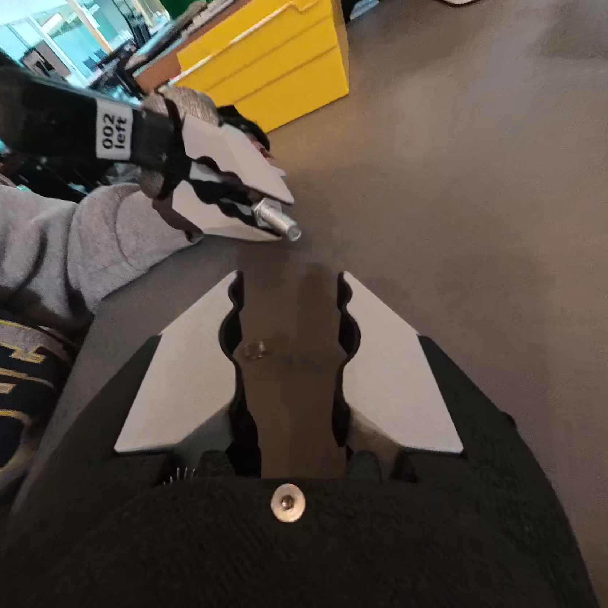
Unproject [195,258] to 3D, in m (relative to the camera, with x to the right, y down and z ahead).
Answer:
(-0.112, -0.047, 0.295)

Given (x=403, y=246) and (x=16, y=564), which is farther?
(x=403, y=246)

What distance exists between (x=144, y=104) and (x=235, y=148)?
0.361 feet

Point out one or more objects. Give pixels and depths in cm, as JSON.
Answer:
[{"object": "grey table", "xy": [471, 215], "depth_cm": 18.5}, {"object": "grey sleeve", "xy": [37, 238], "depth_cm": 29.4}, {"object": "yellow bin", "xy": [274, 64], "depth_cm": 32.0}, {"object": "nut", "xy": [255, 349], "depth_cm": 19.7}]

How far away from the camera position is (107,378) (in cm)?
24.8

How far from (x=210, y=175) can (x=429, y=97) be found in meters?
0.22

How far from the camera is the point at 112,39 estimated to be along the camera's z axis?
462.6 cm

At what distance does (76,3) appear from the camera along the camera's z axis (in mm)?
4398

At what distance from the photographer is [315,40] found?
0.987ft

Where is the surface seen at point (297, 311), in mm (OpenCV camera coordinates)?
(-6, 5, 201)

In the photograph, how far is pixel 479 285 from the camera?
0.521 ft

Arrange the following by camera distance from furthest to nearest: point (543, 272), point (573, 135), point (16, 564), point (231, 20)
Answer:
1. point (231, 20)
2. point (573, 135)
3. point (543, 272)
4. point (16, 564)

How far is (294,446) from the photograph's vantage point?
0.499 feet

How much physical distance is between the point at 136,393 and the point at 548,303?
171 millimetres

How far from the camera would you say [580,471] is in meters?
0.11

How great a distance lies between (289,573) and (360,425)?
1.28 inches

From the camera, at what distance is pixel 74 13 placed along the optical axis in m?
4.48

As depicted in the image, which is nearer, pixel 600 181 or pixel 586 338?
pixel 586 338
